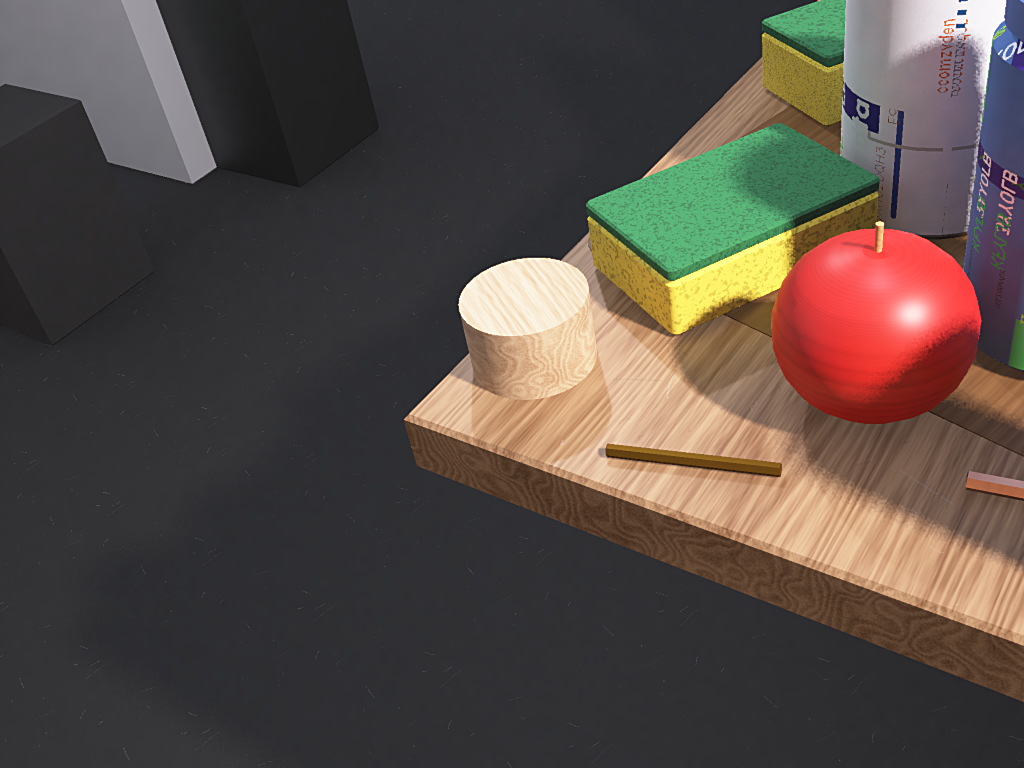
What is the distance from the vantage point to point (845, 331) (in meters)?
0.35

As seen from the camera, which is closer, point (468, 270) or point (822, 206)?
point (822, 206)

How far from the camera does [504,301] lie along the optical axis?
0.43 meters

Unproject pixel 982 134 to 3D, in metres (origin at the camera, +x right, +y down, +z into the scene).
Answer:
(0.154, -0.082, 0.366)

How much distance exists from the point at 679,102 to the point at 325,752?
1.32 m

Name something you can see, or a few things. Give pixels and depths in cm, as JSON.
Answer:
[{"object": "sponge", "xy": [726, 223], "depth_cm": 44.0}]

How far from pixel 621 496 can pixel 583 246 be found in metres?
0.16

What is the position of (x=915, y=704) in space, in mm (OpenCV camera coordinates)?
(367, 291, 1014)

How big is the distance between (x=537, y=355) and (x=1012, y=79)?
0.595 feet

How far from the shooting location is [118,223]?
1719 millimetres

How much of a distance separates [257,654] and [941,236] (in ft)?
2.99

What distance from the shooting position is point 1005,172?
1.166ft

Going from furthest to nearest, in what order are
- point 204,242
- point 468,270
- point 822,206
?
point 204,242, point 468,270, point 822,206

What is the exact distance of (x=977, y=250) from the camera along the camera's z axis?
0.38m

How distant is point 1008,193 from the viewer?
0.36 metres

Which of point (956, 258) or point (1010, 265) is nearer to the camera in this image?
point (1010, 265)

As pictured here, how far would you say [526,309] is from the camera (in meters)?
0.42

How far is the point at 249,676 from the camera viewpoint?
1.16 m
